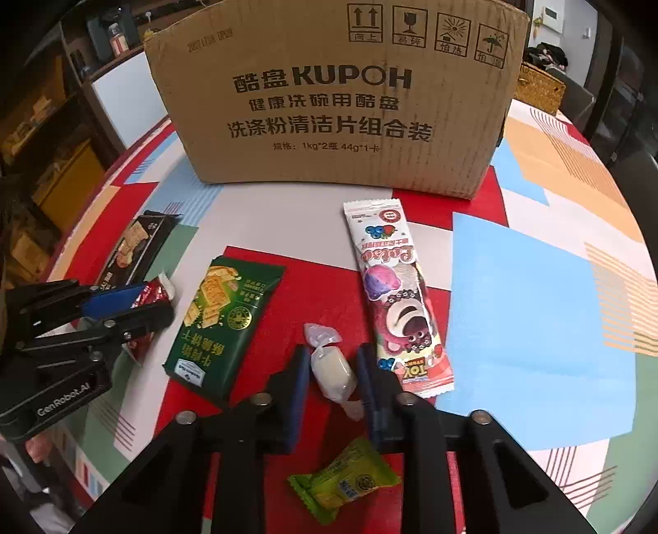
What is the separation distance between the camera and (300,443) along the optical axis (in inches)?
4.29

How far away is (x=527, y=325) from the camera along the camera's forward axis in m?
0.12

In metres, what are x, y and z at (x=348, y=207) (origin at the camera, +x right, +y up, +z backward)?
(0.010, 0.052, -0.167)

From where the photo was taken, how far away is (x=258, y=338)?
137 mm

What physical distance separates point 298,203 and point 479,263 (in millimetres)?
135

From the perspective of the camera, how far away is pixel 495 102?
0.303ft

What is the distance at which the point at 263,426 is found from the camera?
6.8 cm

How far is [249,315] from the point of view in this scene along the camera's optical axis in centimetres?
13.4

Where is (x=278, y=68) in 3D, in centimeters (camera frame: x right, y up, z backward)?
(-3.1, 12.1, -10.2)

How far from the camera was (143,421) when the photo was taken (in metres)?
0.11

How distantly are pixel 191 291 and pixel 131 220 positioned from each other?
0.15 metres

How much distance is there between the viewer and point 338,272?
0.15 meters

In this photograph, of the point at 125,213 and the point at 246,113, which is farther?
the point at 125,213

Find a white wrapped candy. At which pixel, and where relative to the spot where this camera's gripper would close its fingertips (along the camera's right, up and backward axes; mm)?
(333, 370), offset (-1, -5, 14)

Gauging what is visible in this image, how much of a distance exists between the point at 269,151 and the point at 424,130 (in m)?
0.11

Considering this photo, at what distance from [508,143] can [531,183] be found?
7.7 cm

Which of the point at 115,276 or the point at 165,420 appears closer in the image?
the point at 165,420

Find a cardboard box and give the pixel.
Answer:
(333, 95)

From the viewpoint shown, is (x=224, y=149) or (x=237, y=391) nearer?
(x=237, y=391)
